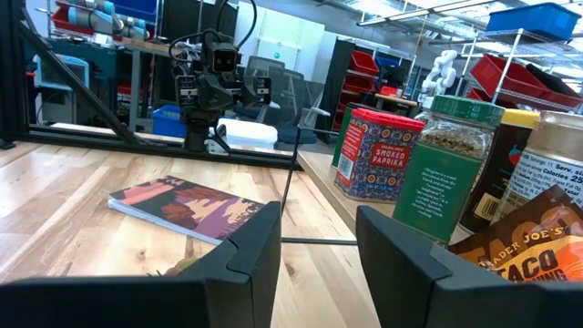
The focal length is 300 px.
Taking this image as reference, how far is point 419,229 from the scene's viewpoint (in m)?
0.211

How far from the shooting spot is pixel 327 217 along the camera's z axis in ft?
1.873

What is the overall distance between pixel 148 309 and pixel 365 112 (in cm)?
25.6

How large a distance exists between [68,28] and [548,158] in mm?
2862

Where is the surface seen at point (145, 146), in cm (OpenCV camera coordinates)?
(-34.8, -4.6, 69.0)

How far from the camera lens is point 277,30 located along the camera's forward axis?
4.715 m

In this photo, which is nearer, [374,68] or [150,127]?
[150,127]

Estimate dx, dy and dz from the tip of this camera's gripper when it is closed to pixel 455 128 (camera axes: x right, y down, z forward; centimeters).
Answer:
(9.6, -4.3, 8.3)

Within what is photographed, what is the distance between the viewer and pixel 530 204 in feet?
0.596

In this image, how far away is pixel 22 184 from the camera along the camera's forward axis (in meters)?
0.460

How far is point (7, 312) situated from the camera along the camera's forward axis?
3.5 centimetres

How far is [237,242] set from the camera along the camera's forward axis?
2.85 inches

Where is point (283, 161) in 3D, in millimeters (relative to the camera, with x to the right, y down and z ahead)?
(-26, -11, 808)

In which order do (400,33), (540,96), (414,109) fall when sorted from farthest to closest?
1. (400,33)
2. (414,109)
3. (540,96)

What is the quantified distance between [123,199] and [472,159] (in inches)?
18.52

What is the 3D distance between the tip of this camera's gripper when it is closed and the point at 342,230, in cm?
44.3

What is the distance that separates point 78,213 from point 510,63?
126.55 inches

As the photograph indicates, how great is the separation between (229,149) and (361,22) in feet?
17.234

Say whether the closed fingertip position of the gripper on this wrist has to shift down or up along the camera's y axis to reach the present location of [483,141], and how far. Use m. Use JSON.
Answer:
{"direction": "up", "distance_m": 0.034}

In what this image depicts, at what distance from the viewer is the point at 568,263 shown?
16.3 cm

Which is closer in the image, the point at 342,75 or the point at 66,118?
the point at 66,118

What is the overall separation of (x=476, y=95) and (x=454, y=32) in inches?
113.62

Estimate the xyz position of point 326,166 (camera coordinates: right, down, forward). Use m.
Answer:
(0.042, 0.001, 0.371)

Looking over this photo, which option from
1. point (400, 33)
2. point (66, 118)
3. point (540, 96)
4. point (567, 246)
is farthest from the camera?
point (400, 33)

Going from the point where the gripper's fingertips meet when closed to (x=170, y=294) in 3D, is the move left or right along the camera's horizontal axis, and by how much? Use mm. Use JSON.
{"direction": "left", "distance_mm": 25}

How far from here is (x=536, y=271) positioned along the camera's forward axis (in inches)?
6.77
